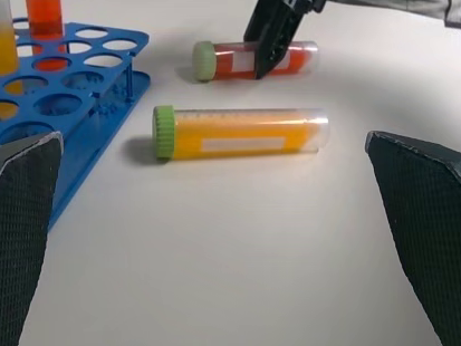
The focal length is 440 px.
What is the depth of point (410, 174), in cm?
8.5
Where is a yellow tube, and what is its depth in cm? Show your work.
Pixel: (257, 132)
Edge pixels: (153, 132), (326, 132)
Apparent size = 326 − 153 = 173 px
True size ≈ 11.6 cm
Distance from the camera = focal length × true size ÷ apparent size = 440 × 11.6 ÷ 173 = 29.5 cm
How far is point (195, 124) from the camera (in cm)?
28.1
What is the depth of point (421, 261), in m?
0.08
